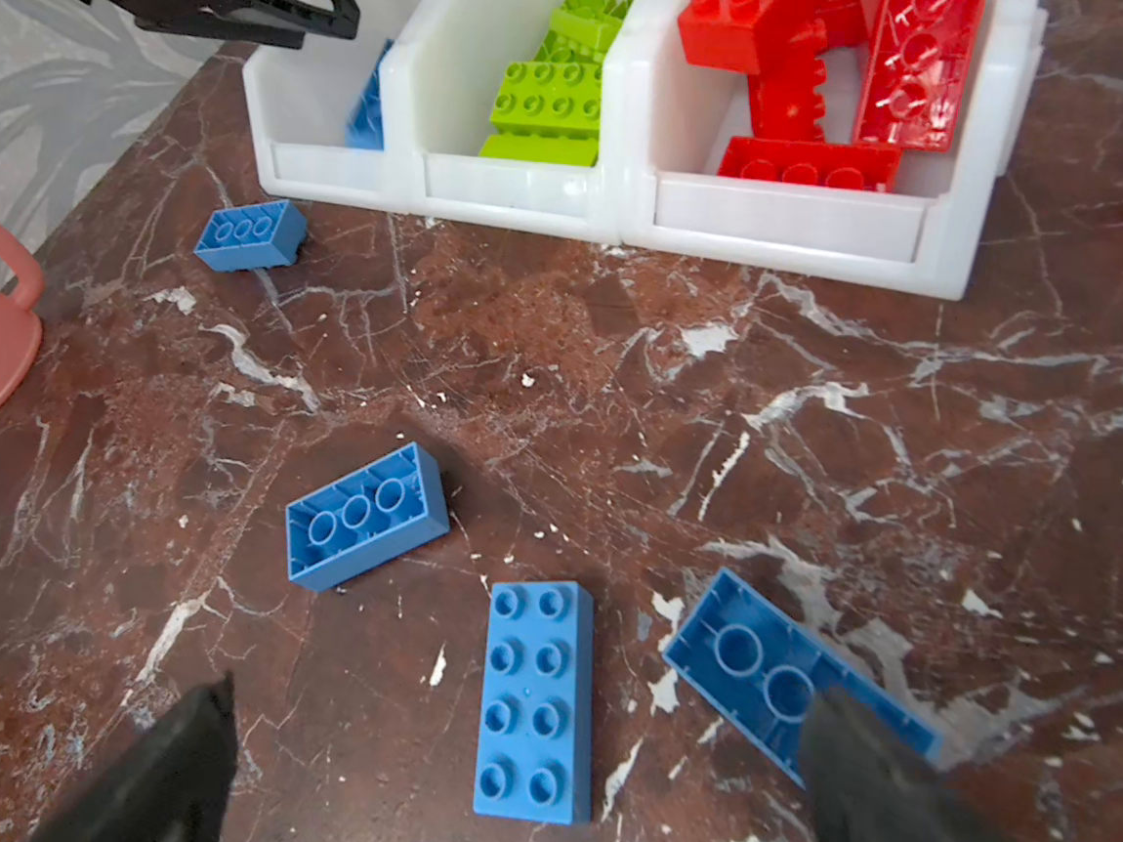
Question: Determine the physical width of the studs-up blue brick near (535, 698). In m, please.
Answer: 0.034 m

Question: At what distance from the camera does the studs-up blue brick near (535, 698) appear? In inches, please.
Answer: 8.2 in

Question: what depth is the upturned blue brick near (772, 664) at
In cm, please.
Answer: 18.8 cm

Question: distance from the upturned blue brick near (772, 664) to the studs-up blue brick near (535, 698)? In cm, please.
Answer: 7.3 cm

